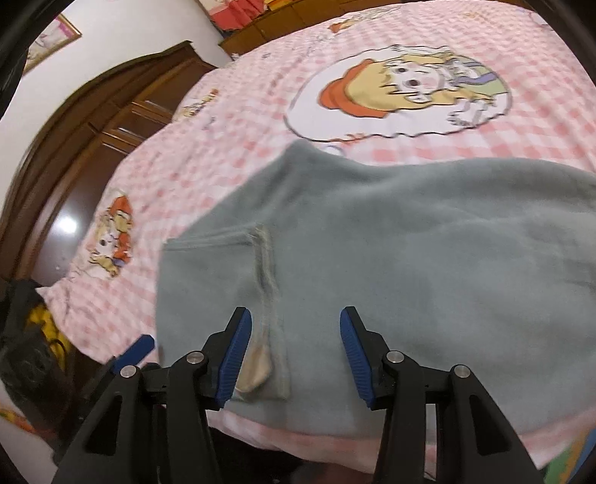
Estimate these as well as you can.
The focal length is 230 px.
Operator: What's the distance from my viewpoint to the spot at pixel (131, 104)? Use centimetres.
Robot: 81.7 cm
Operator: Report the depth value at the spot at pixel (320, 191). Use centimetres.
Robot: 16.2 cm
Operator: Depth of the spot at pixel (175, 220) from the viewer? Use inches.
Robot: 12.6 in
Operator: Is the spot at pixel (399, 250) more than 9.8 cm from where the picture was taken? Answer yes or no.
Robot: yes
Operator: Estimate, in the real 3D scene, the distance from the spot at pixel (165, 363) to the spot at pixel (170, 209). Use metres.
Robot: 0.251 m
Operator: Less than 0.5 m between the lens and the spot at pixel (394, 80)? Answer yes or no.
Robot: yes
